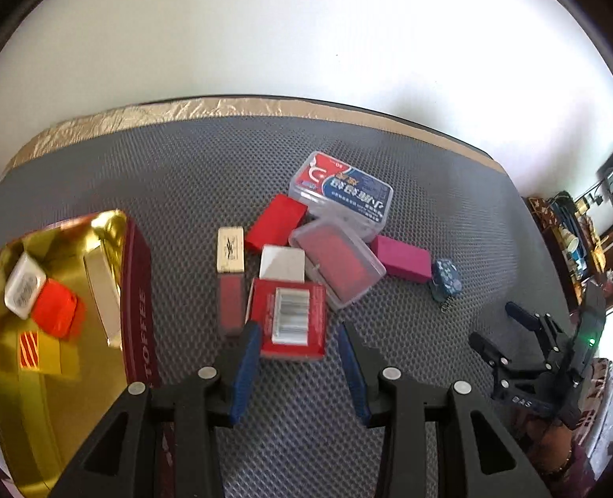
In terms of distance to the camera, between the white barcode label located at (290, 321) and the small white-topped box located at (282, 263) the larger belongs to the small white-topped box.
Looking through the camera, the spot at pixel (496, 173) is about 42.9 centimeters away.
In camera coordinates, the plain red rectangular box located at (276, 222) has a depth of 19.6 centimeters.
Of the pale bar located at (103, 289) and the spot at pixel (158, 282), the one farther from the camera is the spot at pixel (158, 282).
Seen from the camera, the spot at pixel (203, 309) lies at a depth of 16.4 centimeters.
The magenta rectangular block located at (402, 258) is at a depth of 20.8 centimeters.
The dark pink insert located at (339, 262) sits 18.6 centimeters from the camera.
